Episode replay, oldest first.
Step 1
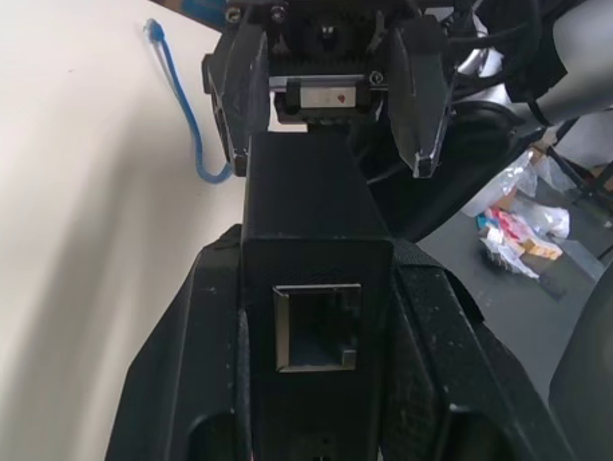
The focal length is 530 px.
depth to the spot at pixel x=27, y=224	257 mm.
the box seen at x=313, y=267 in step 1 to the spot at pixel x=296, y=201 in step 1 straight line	14 mm.
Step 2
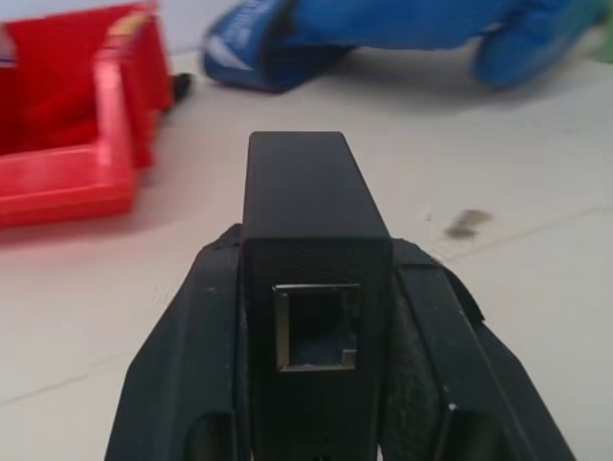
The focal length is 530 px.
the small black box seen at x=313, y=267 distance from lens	71 mm.
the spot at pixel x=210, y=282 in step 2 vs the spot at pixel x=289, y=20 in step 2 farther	The spot at pixel x=289, y=20 in step 2.
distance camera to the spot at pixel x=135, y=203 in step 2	307 mm.
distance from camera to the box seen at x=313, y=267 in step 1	71 mm.
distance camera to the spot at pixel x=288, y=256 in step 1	71 mm.
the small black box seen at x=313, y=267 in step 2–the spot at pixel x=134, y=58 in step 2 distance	294 mm.
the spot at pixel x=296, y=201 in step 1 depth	81 mm.
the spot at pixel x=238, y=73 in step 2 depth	443 mm.
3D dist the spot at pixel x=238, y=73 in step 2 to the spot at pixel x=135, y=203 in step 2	185 mm.
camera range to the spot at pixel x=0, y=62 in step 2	365 mm.
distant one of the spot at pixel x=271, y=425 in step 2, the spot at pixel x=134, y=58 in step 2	The spot at pixel x=134, y=58 in step 2.
